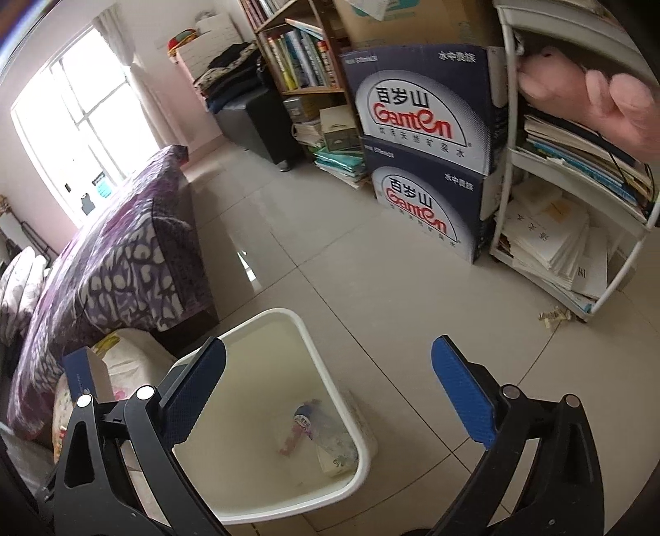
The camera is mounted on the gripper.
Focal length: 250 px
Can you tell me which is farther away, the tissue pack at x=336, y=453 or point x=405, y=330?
point x=405, y=330
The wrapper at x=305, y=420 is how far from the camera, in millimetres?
392
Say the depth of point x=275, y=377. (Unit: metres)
0.379
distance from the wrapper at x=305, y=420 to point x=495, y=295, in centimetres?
47.0
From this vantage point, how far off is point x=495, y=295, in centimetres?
48.0
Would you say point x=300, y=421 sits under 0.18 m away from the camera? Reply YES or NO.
NO
